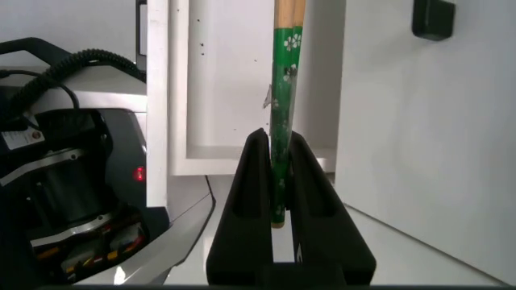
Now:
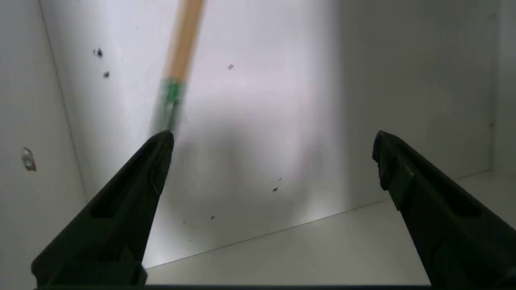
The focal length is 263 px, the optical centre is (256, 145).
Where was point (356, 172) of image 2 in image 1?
[315, 125]
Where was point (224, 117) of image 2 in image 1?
[252, 81]
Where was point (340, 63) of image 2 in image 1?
[314, 66]
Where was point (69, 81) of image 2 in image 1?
[190, 52]
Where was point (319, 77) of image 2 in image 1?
[302, 71]
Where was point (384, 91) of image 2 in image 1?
[336, 85]
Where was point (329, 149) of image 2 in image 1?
[302, 109]
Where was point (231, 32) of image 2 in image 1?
[262, 43]
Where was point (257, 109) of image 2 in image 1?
[268, 80]
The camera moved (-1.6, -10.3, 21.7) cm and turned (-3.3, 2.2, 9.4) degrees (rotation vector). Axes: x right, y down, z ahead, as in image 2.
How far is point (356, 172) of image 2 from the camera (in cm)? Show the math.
Same point in image 1: (315, 125)
Lens distortion: small
Corrected for the turn = (315, 125) rotated by (3.3, -2.2, -9.4) degrees = (300, 101)
Disparity in y = 101 - 172 = -71 px
Pixels from centre = 101 - 145 = -44 px
Depth = (focal length · move down - pixels from centre · move ahead) / disparity = (263 · (-10.3) - (-44) · 21.7) / (-71) = (-2708.9 - (-954.8)) / (-71) = -1754.1 / (-71) = 24.7 cm
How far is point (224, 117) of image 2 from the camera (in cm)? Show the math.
Same point in image 1: (252, 81)
Lens distortion: small
Corrected for the turn = (252, 81) rotated by (3.3, -2.2, -9.4) degrees = (230, 67)
Disparity in y = 67 - 117 = -50 px
Pixels from centre = 67 - 145 = -78 px
Depth = (focal length · move down - pixels from centre · move ahead) / disparity = (263 · (-10.3) - (-78) · 21.7) / (-50) = (-2708.9 - (-1692.6)) / (-50) = -1016.3 / (-50) = 20.3 cm
